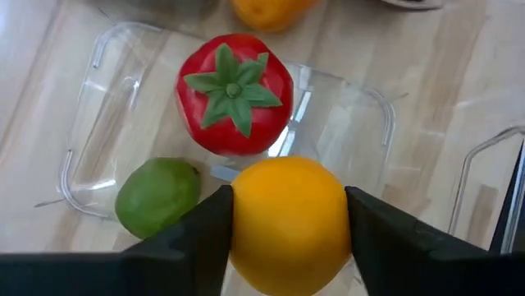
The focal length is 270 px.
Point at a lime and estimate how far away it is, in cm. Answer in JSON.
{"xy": [157, 195], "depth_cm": 15.0}
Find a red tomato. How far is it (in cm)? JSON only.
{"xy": [235, 93], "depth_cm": 13.1}
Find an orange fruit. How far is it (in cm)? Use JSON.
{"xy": [289, 215], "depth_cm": 8.5}
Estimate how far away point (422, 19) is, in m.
0.21
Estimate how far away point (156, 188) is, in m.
0.15
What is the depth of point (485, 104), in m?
0.21
